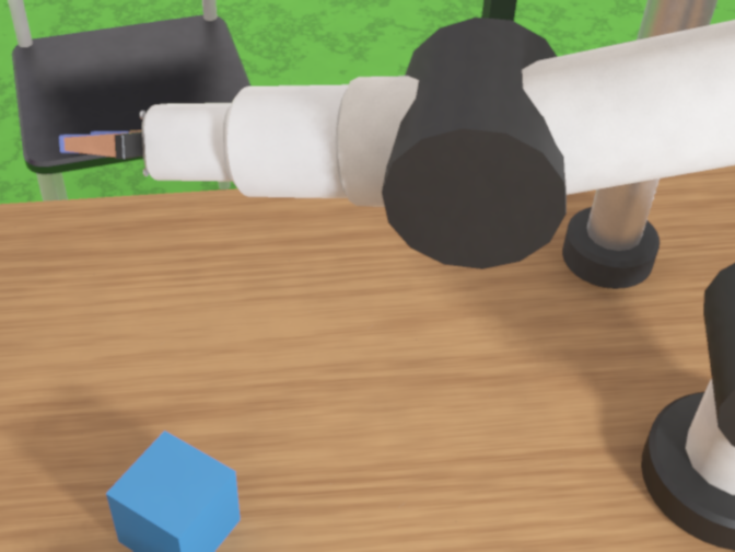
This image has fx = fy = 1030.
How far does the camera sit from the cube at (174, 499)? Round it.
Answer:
approximately 70cm
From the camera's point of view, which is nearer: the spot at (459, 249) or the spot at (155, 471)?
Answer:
the spot at (459, 249)
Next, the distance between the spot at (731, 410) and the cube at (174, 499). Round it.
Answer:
approximately 37cm
